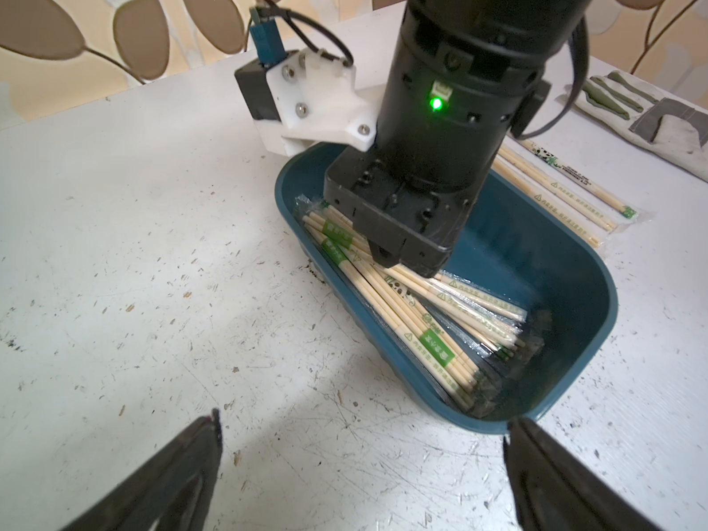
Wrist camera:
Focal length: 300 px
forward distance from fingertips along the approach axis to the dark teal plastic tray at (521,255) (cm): 16.9
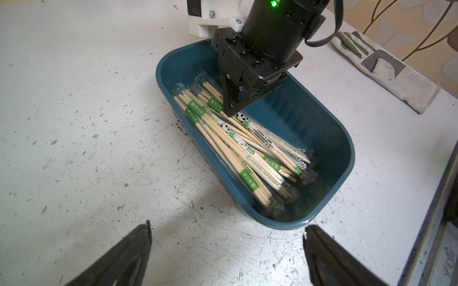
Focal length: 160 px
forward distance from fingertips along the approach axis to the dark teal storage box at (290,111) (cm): 18.8
